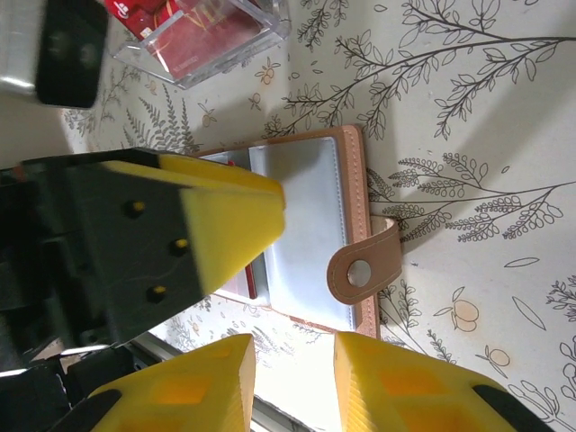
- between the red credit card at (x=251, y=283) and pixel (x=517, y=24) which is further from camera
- The red credit card at (x=251, y=283)
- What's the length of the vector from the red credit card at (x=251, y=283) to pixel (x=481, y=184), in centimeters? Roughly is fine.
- 14 cm
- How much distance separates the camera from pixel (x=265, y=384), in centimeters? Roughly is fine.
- 25 cm
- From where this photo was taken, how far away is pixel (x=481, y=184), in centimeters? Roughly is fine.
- 13 cm
